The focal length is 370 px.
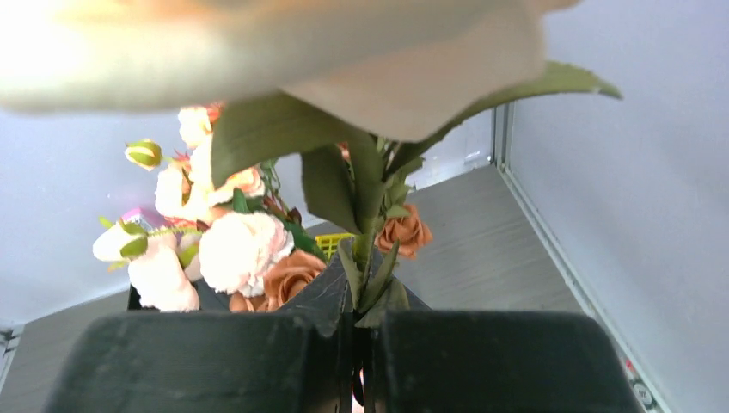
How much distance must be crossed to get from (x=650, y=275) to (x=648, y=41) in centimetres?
27.5

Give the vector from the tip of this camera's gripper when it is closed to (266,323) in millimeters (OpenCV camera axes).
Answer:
(-6, -6, -116)

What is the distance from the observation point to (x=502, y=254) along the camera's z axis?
0.651m

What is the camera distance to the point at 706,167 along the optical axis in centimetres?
32.6

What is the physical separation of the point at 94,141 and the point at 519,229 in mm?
714

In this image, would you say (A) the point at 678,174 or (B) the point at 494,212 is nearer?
(A) the point at 678,174

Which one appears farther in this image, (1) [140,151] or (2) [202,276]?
(1) [140,151]

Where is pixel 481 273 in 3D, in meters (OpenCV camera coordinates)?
(0.199, 0.113, 0.641)

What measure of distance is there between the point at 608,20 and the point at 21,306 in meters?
1.163

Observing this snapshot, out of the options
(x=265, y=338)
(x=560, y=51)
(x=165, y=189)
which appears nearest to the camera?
(x=265, y=338)

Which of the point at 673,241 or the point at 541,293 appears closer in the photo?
the point at 673,241

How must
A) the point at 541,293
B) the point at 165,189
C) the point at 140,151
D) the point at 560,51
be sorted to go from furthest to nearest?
1. the point at 541,293
2. the point at 560,51
3. the point at 165,189
4. the point at 140,151

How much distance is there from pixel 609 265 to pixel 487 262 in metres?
0.182

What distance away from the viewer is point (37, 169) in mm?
571

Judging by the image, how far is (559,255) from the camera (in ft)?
2.062

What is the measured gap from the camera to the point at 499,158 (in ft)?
2.528

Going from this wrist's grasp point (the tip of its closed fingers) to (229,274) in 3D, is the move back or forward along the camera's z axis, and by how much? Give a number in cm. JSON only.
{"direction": "forward", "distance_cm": 14.1}

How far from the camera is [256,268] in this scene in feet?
0.958

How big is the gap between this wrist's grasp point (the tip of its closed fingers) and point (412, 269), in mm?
544

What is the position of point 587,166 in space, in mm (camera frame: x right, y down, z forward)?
(300, -56, 501)

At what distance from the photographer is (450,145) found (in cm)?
75.9

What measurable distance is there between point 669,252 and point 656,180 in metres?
0.085

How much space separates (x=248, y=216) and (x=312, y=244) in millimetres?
69

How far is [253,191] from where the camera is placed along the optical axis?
12.98 inches

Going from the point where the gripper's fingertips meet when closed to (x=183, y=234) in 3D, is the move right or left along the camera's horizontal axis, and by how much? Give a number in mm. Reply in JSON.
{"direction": "left", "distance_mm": 153}

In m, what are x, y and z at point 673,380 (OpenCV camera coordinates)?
(0.395, 0.223, 0.474)

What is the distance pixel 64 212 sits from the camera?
25.34 inches
